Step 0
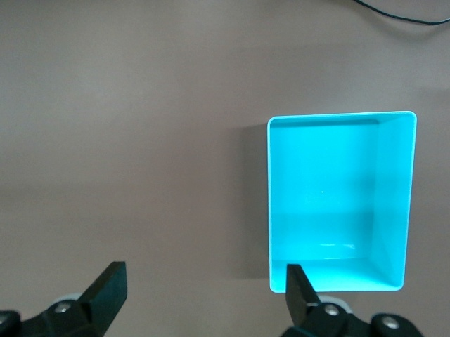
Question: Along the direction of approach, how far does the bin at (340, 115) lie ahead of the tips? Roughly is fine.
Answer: about 11 in

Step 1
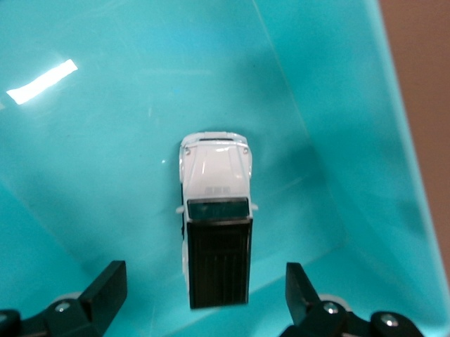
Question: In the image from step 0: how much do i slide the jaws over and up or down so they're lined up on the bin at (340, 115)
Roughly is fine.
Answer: right: 8 in / up: 4 in

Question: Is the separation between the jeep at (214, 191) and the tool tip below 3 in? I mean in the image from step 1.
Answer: yes

